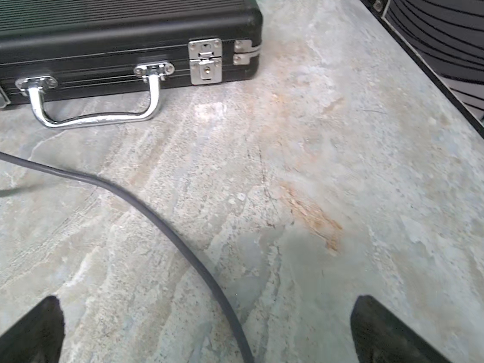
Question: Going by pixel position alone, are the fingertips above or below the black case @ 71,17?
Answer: The fingertips appear below the black case @ 71,17 in the frame.

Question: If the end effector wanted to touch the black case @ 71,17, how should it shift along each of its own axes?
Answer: The gripper should go 0.116 m to the left, 0.070 m up and 0.213 m forward.

